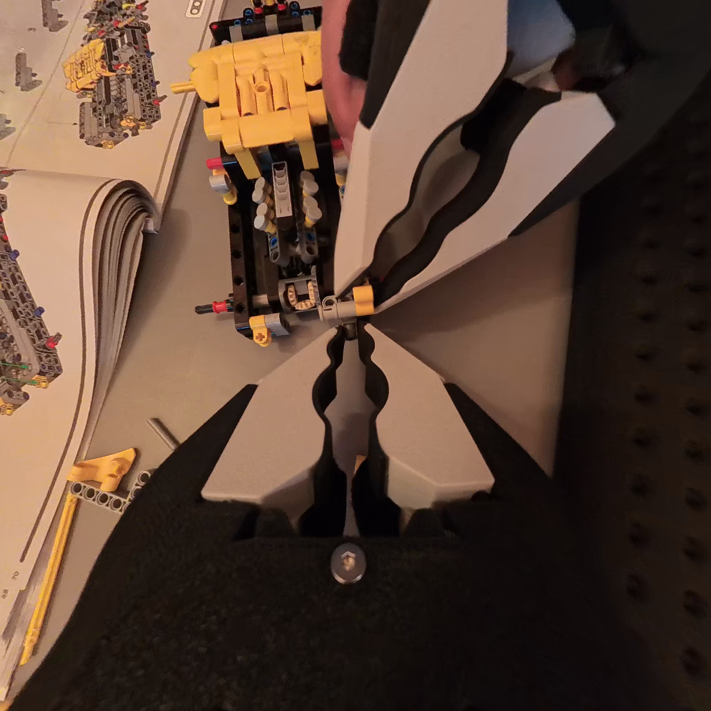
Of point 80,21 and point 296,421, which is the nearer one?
point 296,421

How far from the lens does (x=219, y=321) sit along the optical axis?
0.183 metres

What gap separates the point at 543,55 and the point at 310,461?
145mm

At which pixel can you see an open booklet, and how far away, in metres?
(50,269), 0.160 metres

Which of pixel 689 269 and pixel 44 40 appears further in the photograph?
pixel 44 40

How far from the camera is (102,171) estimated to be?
0.204 meters

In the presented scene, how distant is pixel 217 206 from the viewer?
0.200 metres

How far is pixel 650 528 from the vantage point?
0.133 metres

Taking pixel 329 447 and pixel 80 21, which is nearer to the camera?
pixel 329 447

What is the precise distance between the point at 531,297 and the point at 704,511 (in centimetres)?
12.5

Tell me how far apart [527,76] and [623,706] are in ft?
0.974

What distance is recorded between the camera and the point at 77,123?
0.702ft

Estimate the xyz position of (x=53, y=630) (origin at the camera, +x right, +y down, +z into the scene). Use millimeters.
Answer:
(-152, 139, 150)

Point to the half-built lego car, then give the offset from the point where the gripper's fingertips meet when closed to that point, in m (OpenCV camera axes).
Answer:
(277,215), offset (-0.037, -0.052, -0.012)

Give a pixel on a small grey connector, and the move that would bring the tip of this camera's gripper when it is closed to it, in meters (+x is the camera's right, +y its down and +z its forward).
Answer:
[340, 309], offset (-0.007, -0.006, -0.020)

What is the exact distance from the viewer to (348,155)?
122 mm

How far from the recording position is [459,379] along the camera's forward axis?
171mm

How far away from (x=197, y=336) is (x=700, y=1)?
8.78 inches

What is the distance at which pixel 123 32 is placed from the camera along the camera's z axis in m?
0.235

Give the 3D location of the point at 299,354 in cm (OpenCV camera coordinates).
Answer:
(-2.1, 0.0, 11.0)
